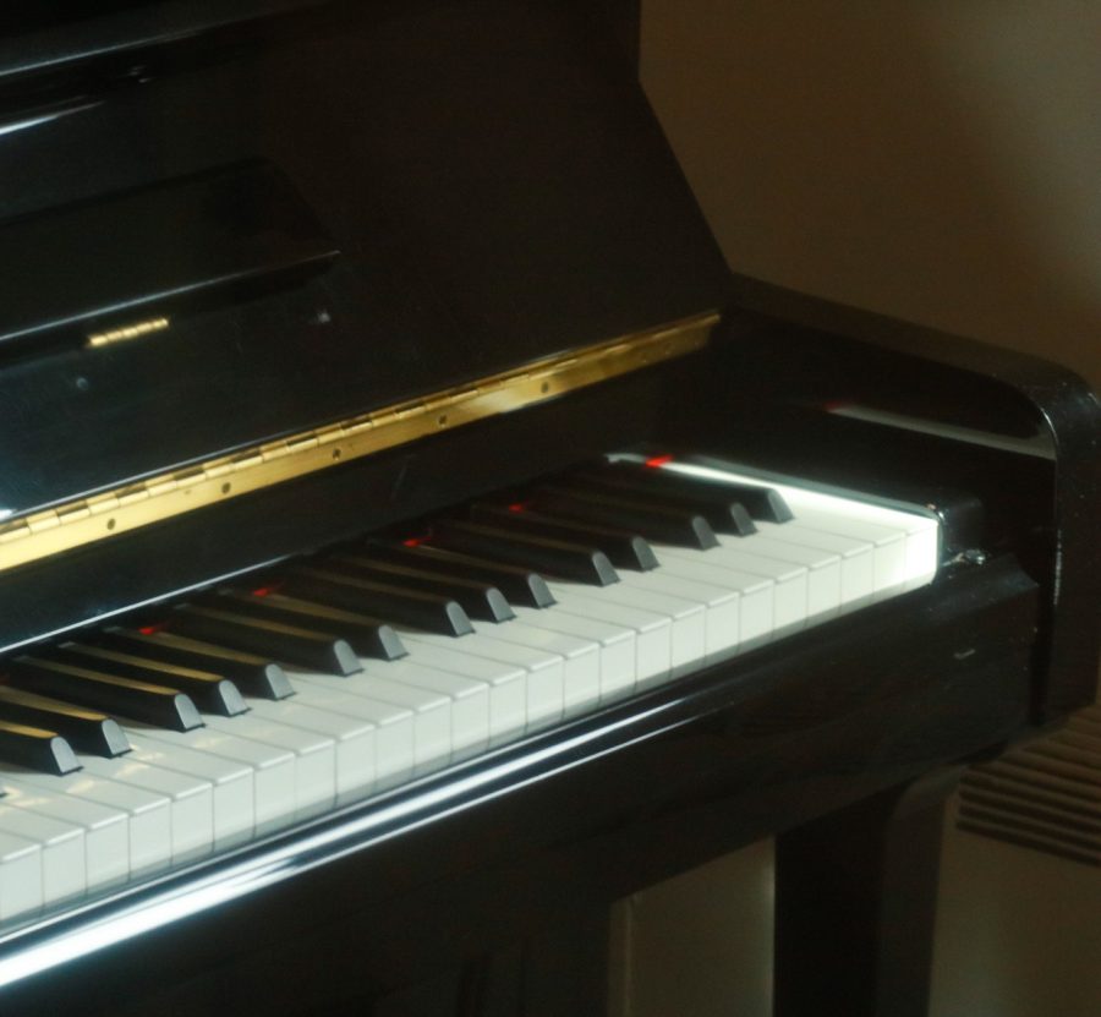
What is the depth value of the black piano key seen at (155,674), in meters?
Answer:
1.201 m from the camera.
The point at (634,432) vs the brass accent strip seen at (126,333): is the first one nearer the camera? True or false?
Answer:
false
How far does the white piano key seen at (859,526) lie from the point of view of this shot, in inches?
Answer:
It's roughly 54.8 in from the lens.
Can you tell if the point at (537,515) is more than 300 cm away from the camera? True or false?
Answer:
false
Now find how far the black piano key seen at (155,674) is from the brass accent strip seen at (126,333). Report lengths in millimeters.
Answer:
Looks like 155 mm.
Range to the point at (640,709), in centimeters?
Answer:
125.0 cm.
